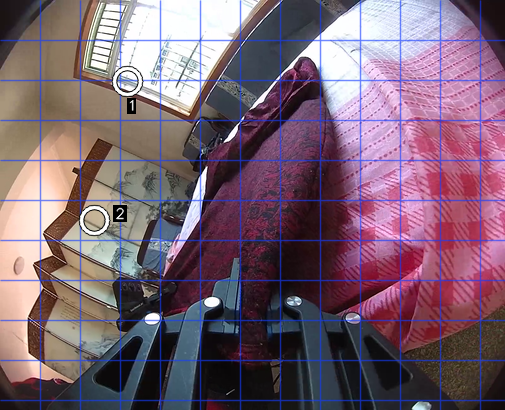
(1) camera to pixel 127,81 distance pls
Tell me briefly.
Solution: It's roughly 1.44m from the lens.
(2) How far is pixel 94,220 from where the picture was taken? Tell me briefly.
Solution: Approximately 1.66m.
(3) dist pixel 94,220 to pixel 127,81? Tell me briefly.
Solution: 1.59m or so.
